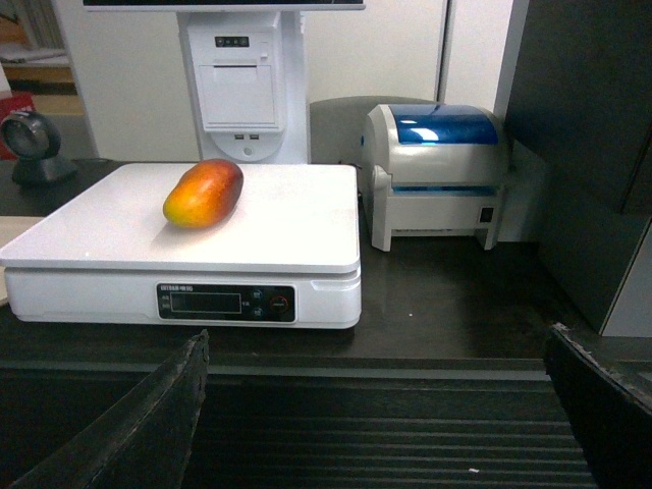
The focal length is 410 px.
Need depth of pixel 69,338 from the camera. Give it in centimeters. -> 41.5 centimeters.
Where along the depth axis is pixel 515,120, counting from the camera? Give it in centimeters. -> 49.3 centimeters.
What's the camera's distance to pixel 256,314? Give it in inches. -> 15.5 inches.
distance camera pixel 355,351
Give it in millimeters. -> 406 millimeters.
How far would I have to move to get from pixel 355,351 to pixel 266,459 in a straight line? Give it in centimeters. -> 17.8 centimeters.
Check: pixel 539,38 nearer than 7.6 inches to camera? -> No.
